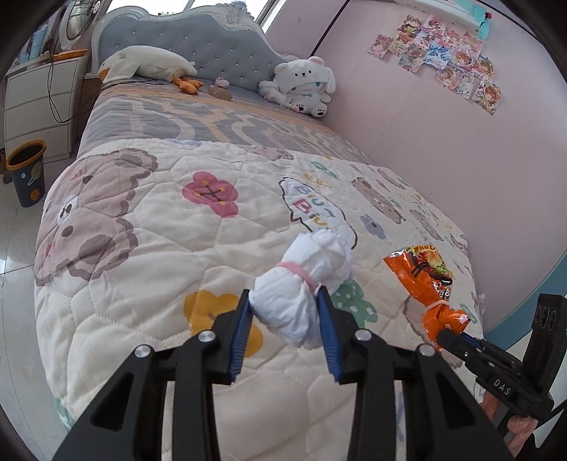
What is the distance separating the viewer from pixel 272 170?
1.444ft

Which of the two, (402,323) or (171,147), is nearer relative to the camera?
(402,323)

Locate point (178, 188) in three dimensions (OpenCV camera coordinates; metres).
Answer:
(-0.132, -0.067, 0.246)

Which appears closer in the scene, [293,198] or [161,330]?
[161,330]

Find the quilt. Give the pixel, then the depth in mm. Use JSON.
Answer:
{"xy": [160, 248], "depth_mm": 177}

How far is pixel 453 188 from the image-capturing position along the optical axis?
1.22m

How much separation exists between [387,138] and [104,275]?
1.91 meters

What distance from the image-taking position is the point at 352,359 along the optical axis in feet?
0.23

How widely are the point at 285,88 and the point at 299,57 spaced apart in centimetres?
57.4

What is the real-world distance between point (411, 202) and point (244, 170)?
3.465 ft

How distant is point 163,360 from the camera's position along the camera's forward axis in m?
0.06

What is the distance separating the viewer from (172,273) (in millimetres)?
167

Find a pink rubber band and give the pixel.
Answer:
[303,275]

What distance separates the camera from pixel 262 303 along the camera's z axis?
0.351ft

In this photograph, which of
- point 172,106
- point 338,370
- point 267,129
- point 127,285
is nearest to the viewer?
point 338,370

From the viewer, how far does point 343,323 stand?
0.292ft

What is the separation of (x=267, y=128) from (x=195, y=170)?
2.096 feet

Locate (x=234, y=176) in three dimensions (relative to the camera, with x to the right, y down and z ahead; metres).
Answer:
(-0.080, -0.105, 0.334)

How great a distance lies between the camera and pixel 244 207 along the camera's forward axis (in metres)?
0.29
